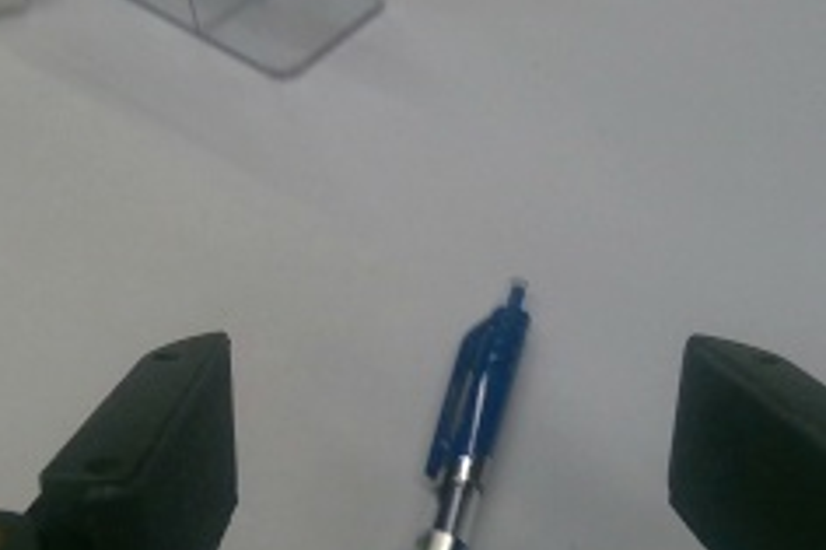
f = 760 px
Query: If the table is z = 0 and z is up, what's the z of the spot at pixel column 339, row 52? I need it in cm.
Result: It's 0.0 cm up.
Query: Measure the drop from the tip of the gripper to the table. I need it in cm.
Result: The drop is 7.5 cm.
